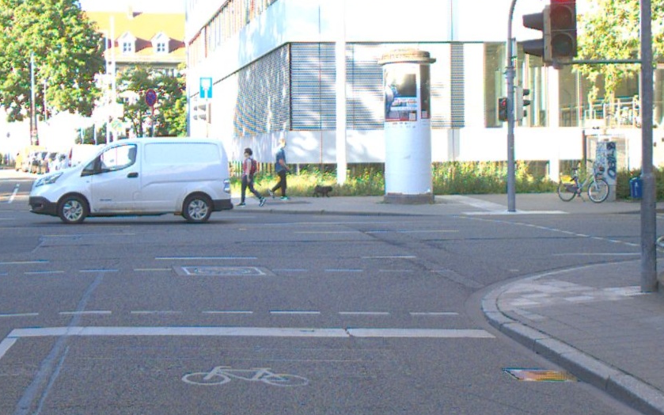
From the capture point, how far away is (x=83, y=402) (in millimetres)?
7951

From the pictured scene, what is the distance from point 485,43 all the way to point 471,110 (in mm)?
2523

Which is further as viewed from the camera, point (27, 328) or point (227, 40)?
point (227, 40)

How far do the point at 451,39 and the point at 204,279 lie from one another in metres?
33.8

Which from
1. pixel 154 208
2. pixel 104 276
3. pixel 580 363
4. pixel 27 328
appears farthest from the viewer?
pixel 154 208

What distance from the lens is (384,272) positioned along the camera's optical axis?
1663 cm

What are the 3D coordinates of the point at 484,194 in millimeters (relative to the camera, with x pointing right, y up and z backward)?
(4597, 390, -38998)

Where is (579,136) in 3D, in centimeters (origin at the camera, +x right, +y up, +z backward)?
(935, 257, -4898)

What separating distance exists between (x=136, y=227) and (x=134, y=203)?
2.64m

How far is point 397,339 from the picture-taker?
11.2m

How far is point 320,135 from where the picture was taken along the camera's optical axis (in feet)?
155

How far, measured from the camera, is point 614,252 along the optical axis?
19.8 m

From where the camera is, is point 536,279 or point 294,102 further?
point 294,102

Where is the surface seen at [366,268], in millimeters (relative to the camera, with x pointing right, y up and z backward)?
(446, -761, -17082)

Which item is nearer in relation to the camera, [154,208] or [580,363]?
[580,363]

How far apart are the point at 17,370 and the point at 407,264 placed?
9191 mm

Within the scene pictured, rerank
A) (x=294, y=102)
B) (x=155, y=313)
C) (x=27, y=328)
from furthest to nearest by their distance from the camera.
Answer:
(x=294, y=102), (x=155, y=313), (x=27, y=328)

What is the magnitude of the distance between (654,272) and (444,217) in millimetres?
13286

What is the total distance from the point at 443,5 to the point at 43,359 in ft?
130

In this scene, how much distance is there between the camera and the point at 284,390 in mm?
8554

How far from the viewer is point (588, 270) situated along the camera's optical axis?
16.7 m

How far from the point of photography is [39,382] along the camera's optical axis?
28.8 feet

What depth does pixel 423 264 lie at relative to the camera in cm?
1770
